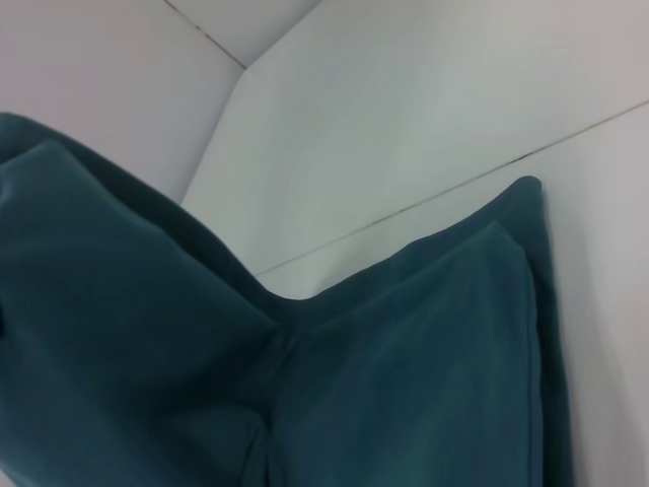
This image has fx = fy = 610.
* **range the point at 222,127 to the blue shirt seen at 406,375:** 82 centimeters
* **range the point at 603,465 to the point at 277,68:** 91 centimeters
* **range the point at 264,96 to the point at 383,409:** 74 centimeters
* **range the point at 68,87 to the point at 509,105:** 76 centimeters
